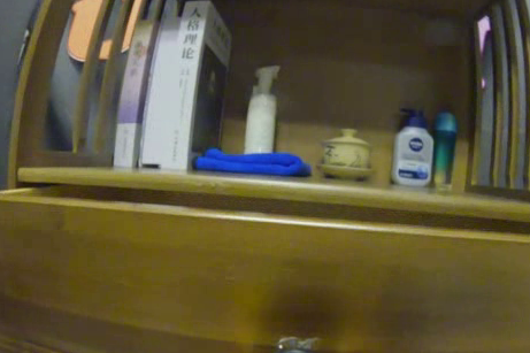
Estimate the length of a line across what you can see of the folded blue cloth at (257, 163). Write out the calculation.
Real size ≈ 14.6 cm
Opposite edges: (194, 160), (310, 166)
Size in the image = √((310 − 194)² + (166 − 160)²) = 116 px
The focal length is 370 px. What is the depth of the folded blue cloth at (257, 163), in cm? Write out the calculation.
Distance from the camera = focal length × real size ÷ size in the image = 370 × 14.6 ÷ 116 = 46.6 cm
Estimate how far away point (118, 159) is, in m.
0.432
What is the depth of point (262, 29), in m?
0.549
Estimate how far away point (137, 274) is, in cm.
13.2
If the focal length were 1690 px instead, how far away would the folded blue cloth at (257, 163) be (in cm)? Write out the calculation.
Distance from the camera = focal length × real size ÷ size in the image = 1690 × 14.6 ÷ 116 = 212.7 cm
